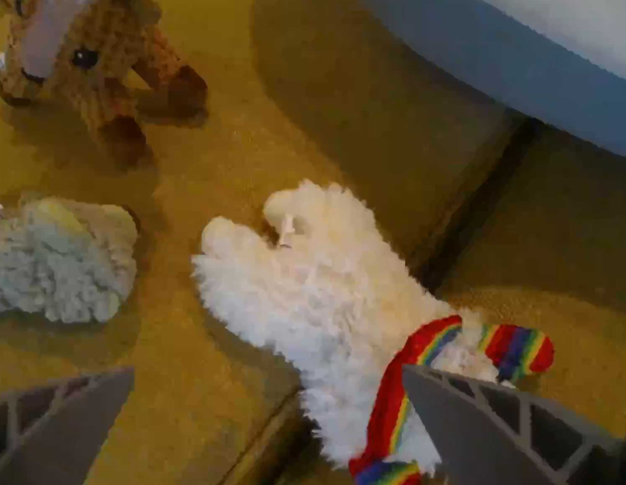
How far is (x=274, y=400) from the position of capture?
0.196 meters

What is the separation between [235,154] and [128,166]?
6.7 cm

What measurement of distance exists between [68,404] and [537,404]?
0.096 metres

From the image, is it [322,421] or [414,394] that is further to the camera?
[322,421]

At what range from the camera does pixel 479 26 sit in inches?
7.13

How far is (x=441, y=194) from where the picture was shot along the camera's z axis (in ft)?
0.880

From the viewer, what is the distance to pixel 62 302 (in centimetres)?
16.1

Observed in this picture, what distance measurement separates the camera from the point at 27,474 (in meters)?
0.061

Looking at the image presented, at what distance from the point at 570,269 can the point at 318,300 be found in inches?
5.63

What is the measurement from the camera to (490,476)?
7.6 cm

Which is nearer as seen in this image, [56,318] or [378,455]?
[378,455]

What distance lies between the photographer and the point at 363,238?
183mm

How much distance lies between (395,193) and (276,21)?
18.5cm

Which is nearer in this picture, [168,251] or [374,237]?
[374,237]

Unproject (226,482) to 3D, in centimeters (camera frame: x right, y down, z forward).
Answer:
(-4.0, 11.4, 17.9)

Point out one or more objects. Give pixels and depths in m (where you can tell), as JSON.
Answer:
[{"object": "reindeer", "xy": [87, 48], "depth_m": 0.180}, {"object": "llama", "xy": [318, 290], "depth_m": 0.169}, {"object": "rainbow collar", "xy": [401, 405]}]

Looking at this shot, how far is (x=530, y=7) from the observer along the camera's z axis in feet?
0.531

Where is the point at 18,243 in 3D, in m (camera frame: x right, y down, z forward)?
(-0.120, 0.000, 0.149)
